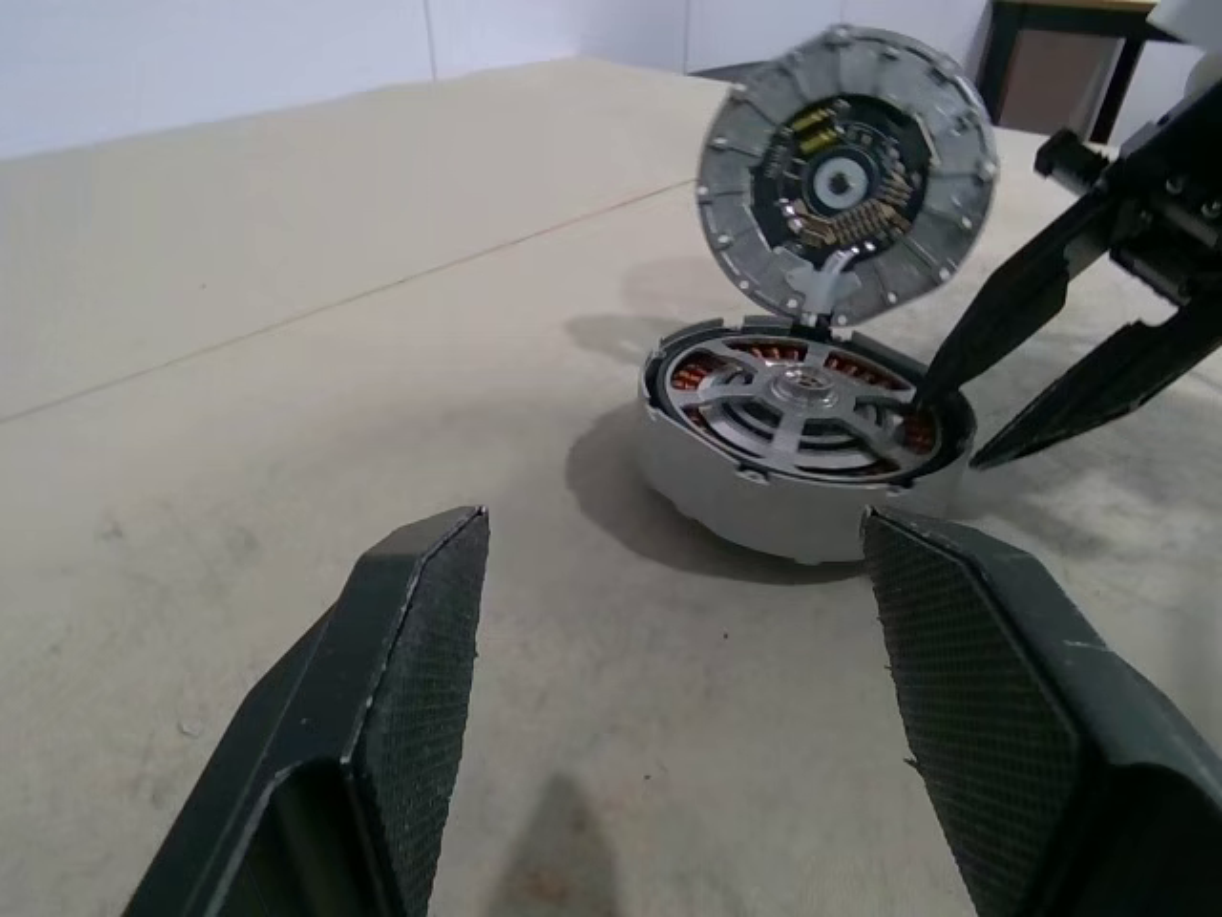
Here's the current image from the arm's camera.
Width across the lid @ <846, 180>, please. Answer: approx. 3.2 in
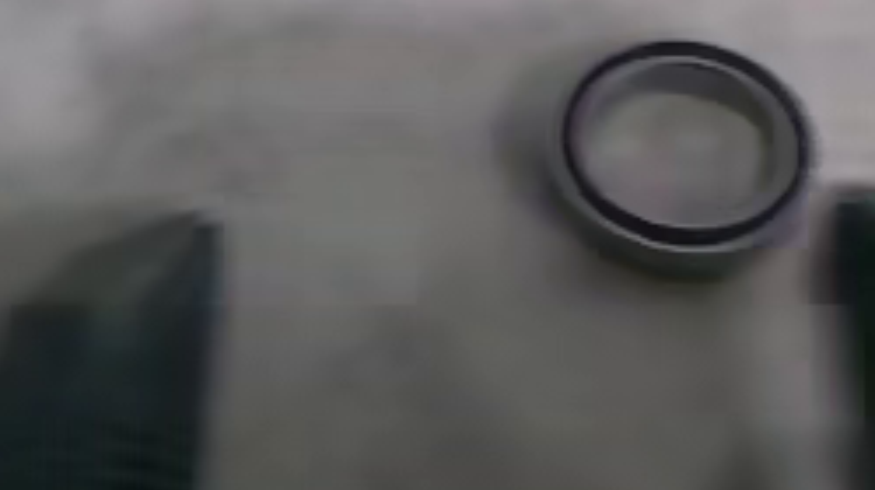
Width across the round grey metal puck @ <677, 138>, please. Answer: approx. 0.8 in
